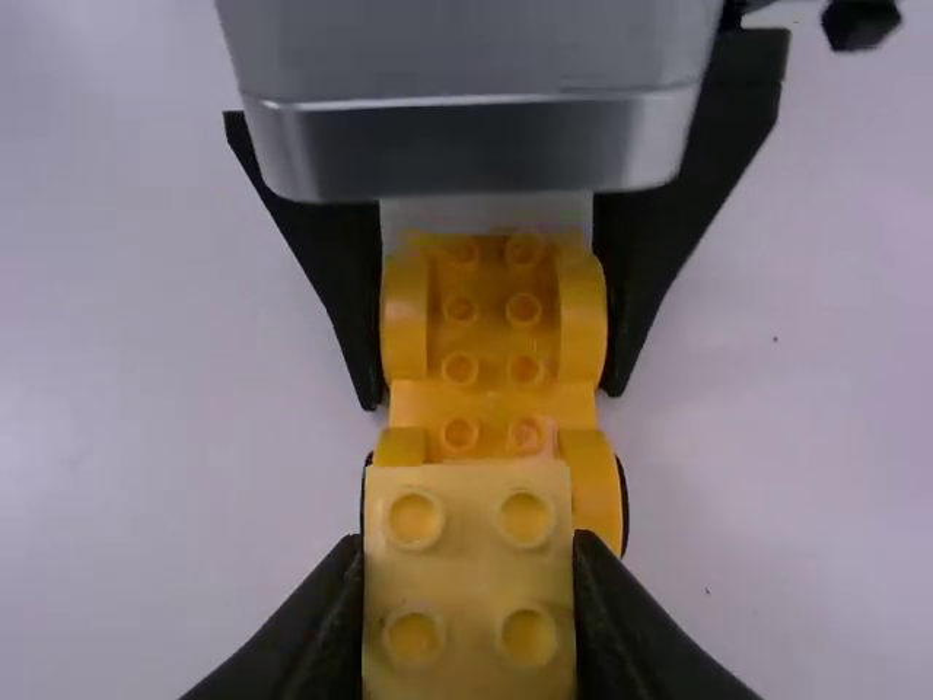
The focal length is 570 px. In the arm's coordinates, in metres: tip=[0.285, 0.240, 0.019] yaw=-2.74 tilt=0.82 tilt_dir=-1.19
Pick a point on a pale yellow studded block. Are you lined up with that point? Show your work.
Pale yellow studded block: at (467, 584)
Spot straight below the gripper: (472, 566)
Gap right in the picture ≈ -0.001 m
Gap up in the picture ≈ -0.003 m
Picture right, in the arm's axes = (cos(yaw), sin(yaw)) = (cos(-2.74), sin(-2.74)) = (-0.920, -0.391)
Picture up, in the arm's axes = (-sin(yaw), cos(yaw)) = (0.391, -0.920)
Move = gap right * picture right + gap up * picture up = -0.001 * (-0.920, -0.391) + (-0.003) * (0.391, -0.920) = (0.000, 0.003) m
Goal = tip + move = (0.285, 0.240) + (0.000, 0.003) = (0.285, 0.243) m
Length of the move = sqrt(0.000^2 + 0.003^2) = 0.003 m
Lined up (within 0.02 m)? 0.003 < 0.02, so yes
